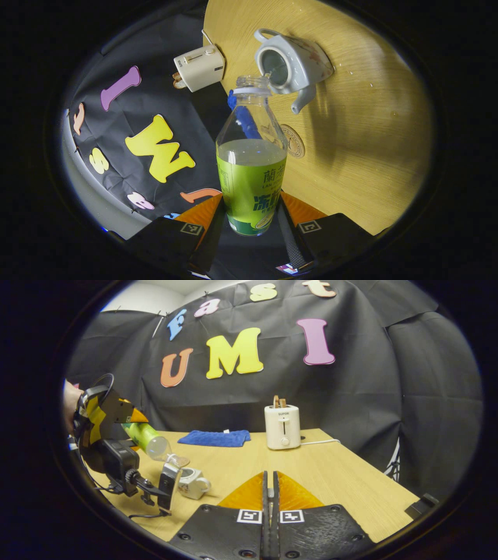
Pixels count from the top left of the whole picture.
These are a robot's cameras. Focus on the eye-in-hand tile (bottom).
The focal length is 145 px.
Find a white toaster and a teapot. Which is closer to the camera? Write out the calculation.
White toaster: at (282, 426), depth: about 51.0 cm
Teapot: at (193, 482), depth: about 21.5 cm
Compare the depths: 21.5 < 51.0
Closer: teapot
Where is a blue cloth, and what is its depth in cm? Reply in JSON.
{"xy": [215, 438], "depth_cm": 67.3}
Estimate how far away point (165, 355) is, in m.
0.88
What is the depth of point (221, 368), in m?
0.80
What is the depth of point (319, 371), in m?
0.68
